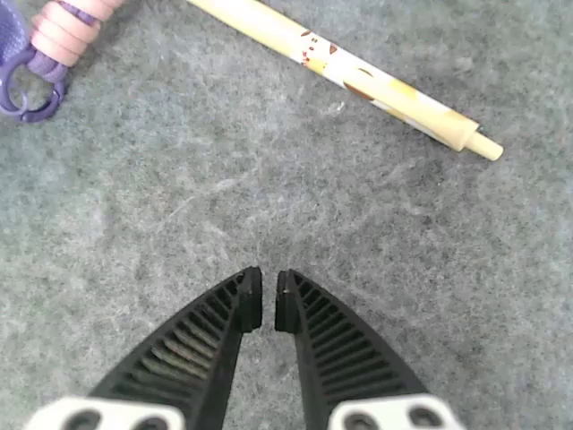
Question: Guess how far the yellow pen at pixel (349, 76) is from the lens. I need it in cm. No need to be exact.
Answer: 14

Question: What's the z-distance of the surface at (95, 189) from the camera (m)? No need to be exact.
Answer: 0.14

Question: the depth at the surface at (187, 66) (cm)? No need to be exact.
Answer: 14

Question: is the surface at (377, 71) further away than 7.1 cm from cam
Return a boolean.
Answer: true

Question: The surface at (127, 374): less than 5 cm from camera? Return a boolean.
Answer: false

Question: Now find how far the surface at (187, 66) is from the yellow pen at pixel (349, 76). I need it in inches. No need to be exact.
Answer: 2

